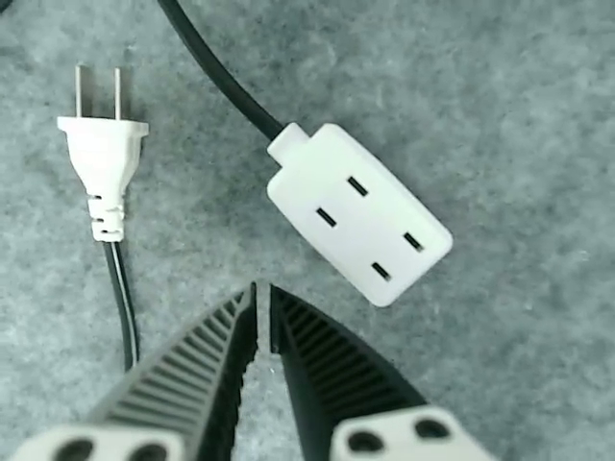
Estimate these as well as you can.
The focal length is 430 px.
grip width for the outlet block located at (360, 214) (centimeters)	3.0
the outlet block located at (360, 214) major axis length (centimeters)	5.7
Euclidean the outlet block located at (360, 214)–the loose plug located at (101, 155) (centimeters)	7.9
